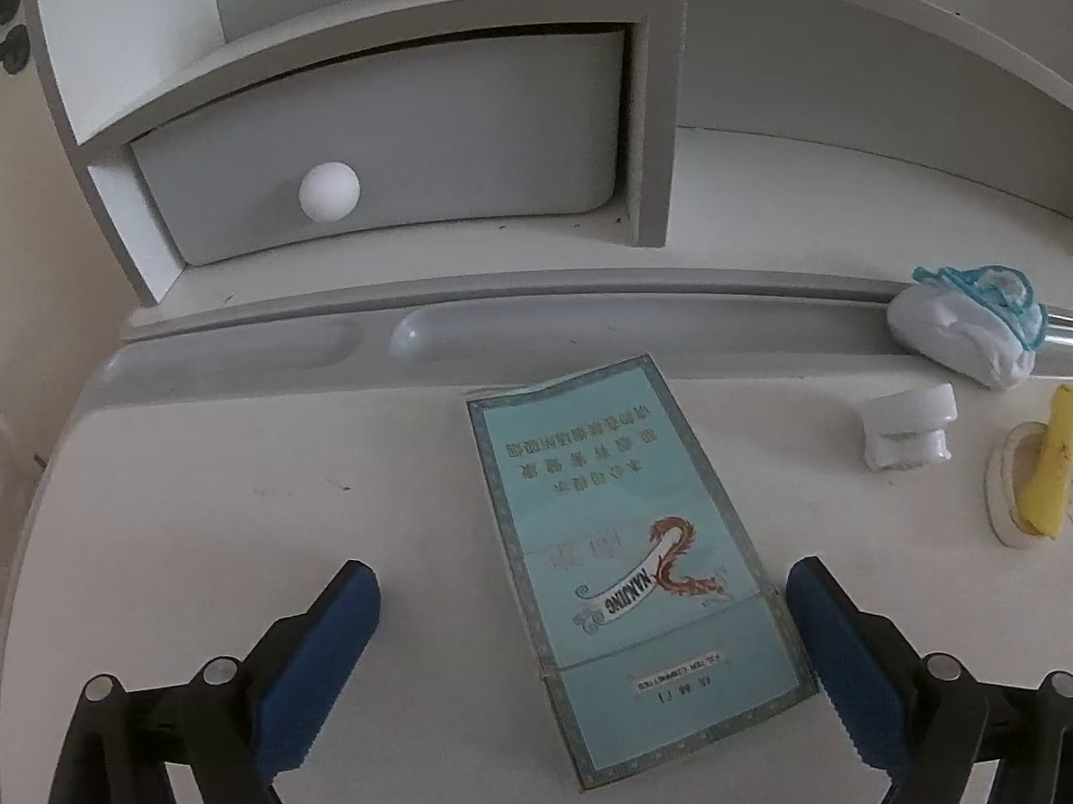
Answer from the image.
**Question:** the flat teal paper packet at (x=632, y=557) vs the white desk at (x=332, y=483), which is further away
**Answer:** white desk

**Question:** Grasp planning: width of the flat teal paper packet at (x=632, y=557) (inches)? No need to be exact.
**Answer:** 2

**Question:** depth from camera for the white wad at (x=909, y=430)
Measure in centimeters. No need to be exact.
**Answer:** 12

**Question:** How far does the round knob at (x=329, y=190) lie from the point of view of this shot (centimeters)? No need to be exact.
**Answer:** 18

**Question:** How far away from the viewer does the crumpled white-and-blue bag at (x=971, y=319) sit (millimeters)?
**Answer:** 141

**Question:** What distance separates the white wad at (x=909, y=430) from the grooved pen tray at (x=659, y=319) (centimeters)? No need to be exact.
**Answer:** 9

